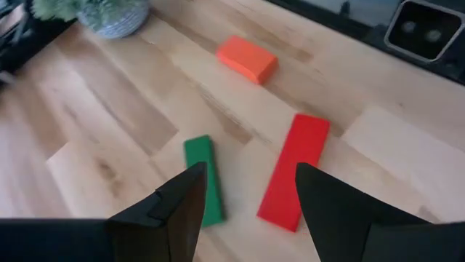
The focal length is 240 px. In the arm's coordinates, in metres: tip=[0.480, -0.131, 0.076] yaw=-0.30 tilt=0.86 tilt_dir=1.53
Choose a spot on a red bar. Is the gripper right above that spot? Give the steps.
Red bar: pixel (280, 211)
Where the gripper would land: (276, 201)
Error right in the image ≈ 0.002 m
Error up in the image ≈ -0.007 m
Image right, in the arm's axes = (cos(yaw), sin(yaw)) = (cos(-0.30), sin(-0.30)) = (0.955, -0.296)
Image up, in the arm's axes = (-sin(yaw), cos(yaw)) = (0.296, 0.955)
Move = error right * image right + error up * image up = 0.002 * (0.955, -0.296) + (-0.007) * (0.296, 0.955) = (0.000, -0.007) m
Goal = tip + move = (0.480, -0.131) + (0.000, -0.007) = (0.480, -0.138) m
Distance to move = sqrt(0.000^2 + (-0.007)^2) = 0.007 m
Lined up (within 0.02 m)? 0.007 < 0.02, so yes
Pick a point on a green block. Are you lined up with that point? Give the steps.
Green block: pixel (199, 153)
Where the gripper would land: (276, 201)
Error right in the image ≈ -0.063 m
Error up in the image ≈ 0.044 m
Image right, in the arm's axes = (cos(yaw), sin(yaw)) = (cos(-0.30), sin(-0.30)) = (0.955, -0.296)
Image up, in the arm's axes = (-sin(yaw), cos(yaw)) = (0.296, 0.955)
Move = error right * image right + error up * image up = -0.063 * (0.955, -0.296) + 0.044 * (0.296, 0.955) = (-0.047, 0.061) m
Goal = tip + move = (0.480, -0.131) + (-0.047, 0.061) = (0.433, -0.070) m
Distance to move = sqrt((-0.047)^2 + 0.061^2) = 0.077 m
Lined up (within 0.02 m)? 0.077 >= 0.02, so no
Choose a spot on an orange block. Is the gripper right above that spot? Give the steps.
Orange block: pixel (244, 57)
Where the gripper would land: (276, 201)
Error right in the image ≈ -0.019 m
Error up in the image ≈ 0.141 m
Image right, in the arm's axes = (cos(yaw), sin(yaw)) = (cos(-0.30), sin(-0.30)) = (0.955, -0.296)
Image up, in the arm's axes = (-sin(yaw), cos(yaw)) = (0.296, 0.955)
Move = error right * image right + error up * image up = -0.019 * (0.955, -0.296) + 0.141 * (0.296, 0.955) = (0.024, 0.140) m
Goal = tip + move = (0.480, -0.131) + (0.024, 0.140) = (0.504, 0.009) m
Distance to move = sqrt(0.024^2 + 0.140^2) = 0.142 m
Lined up (within 0.02 m)? 0.142 >= 0.02, so no
